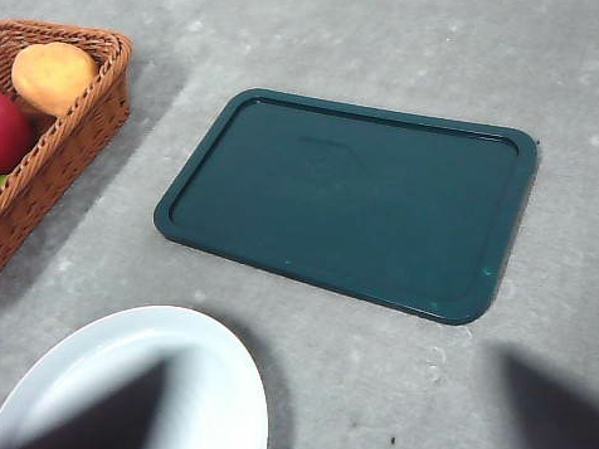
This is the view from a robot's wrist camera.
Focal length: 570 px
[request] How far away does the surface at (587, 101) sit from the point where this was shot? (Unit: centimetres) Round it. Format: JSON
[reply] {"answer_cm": 42}
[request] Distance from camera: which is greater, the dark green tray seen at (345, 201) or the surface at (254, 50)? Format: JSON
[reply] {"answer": "surface at (254, 50)"}
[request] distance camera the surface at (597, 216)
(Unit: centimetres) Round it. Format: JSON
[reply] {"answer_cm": 37}
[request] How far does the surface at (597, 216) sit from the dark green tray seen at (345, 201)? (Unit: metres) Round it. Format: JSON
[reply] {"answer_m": 0.17}
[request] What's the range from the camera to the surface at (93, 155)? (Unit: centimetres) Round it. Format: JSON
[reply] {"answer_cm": 52}
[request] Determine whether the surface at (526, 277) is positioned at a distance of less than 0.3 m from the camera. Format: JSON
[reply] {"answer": false}
